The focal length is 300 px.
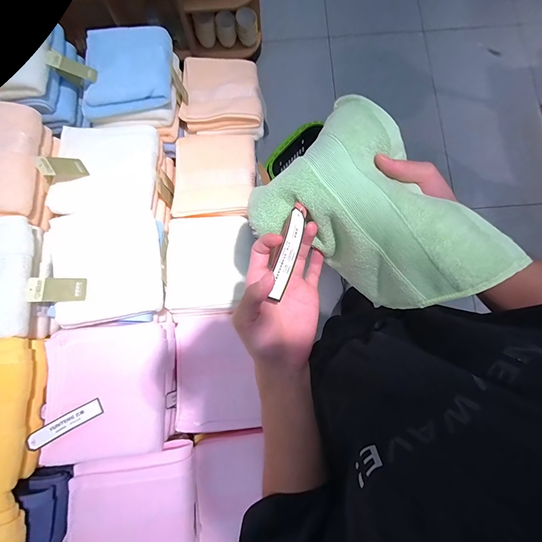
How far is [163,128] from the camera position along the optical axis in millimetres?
606

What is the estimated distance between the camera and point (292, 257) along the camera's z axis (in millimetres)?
306

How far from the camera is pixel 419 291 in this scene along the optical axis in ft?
1.002

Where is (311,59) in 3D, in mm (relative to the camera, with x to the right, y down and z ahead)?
(256, -1339, 1878)

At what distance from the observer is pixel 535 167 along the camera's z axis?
5.575 feet

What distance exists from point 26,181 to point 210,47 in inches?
69.84

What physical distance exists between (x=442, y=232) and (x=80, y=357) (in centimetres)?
52.9

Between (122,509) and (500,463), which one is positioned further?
(122,509)

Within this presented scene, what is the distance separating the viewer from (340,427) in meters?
0.308

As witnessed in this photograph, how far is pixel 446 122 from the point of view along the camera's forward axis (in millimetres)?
1761

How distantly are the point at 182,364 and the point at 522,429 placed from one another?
1.601 ft

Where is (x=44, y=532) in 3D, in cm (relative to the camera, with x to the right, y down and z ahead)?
(-32.4, 37.3, 42.3)

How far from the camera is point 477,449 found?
21.4 centimetres

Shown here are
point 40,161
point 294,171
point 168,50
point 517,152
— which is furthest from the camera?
point 517,152

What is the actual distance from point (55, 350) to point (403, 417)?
0.506m

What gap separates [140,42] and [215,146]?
0.233m

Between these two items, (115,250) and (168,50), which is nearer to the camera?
(115,250)

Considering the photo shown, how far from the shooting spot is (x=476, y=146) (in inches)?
68.68

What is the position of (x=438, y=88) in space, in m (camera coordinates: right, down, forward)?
(1.005, -1.095, 1.784)

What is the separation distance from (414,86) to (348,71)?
1.319ft

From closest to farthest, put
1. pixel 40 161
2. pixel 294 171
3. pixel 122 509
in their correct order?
pixel 294 171, pixel 122 509, pixel 40 161

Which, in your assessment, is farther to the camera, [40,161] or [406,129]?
[406,129]

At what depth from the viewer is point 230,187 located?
23.81 inches
